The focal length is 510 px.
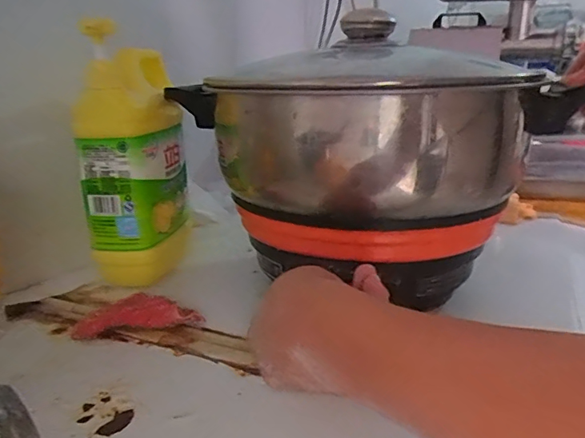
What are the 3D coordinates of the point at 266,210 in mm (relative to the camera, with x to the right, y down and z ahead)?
(-22, -7, 418)

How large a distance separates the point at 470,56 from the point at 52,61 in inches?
50.09

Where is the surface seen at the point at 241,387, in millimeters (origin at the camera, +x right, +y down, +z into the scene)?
(-35, 115, 348)

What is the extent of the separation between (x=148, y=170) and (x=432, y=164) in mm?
254

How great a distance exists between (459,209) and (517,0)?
1.32m

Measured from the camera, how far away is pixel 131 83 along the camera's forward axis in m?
0.46

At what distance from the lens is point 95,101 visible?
1.441 ft

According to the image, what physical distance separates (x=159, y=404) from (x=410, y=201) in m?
0.23

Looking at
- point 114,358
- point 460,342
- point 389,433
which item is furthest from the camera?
point 114,358

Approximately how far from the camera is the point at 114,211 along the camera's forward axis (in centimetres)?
46.7

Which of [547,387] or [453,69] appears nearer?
[547,387]

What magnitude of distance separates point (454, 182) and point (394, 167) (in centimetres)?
4.7

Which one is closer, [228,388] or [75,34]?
[228,388]

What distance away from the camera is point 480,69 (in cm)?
146.0

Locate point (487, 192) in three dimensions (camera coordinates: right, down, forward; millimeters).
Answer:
(149, -20, 399)

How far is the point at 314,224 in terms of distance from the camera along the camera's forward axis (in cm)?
38.8

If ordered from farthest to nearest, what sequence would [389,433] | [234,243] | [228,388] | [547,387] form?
1. [234,243]
2. [228,388]
3. [389,433]
4. [547,387]

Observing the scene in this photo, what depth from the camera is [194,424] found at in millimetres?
314

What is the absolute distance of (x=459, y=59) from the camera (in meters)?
1.48

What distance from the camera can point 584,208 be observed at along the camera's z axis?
29.80 inches

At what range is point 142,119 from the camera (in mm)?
466

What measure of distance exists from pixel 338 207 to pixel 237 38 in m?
0.57
